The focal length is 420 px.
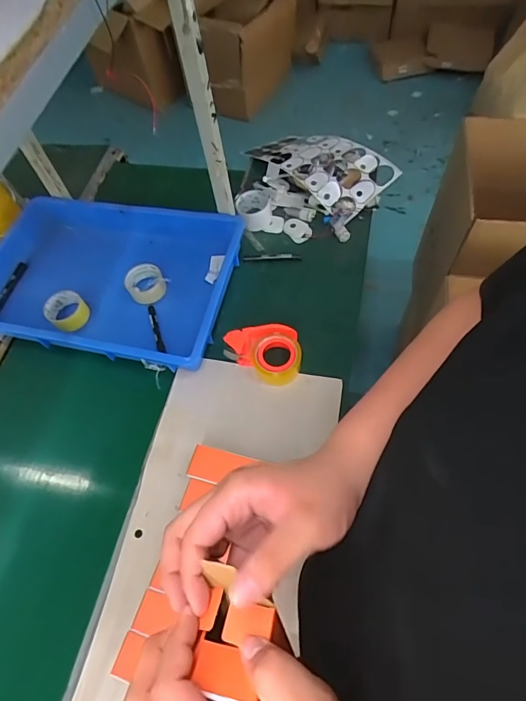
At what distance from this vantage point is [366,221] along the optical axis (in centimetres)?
99.9

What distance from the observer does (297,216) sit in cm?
104.5

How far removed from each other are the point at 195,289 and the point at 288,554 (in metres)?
0.76

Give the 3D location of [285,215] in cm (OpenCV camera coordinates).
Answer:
(5.7, -33.9, 105.1)

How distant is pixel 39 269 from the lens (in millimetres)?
1066

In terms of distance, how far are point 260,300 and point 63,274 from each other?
1.708 feet

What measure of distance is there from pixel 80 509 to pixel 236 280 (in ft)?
1.95

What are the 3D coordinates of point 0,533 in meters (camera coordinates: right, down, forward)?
(-0.488, 0.341, 0.780)

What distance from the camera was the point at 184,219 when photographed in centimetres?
98.7

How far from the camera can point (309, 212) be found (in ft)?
3.37

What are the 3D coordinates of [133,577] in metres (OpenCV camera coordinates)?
(-0.219, 0.384, 0.710)

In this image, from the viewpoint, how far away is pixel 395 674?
0.25m

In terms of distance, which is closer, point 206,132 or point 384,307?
point 206,132

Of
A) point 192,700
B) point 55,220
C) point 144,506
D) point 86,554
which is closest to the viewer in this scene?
point 192,700

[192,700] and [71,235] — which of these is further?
[71,235]

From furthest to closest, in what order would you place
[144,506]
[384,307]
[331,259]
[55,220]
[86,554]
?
[384,307] > [55,220] > [331,259] > [86,554] > [144,506]

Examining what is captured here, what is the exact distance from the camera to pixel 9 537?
0.79 metres

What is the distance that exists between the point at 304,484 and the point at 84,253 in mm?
993

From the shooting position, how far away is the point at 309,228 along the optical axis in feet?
3.34

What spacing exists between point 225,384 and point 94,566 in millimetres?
445

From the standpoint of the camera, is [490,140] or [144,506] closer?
[144,506]

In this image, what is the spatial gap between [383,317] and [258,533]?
63.00 inches

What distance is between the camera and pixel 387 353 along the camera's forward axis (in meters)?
1.89
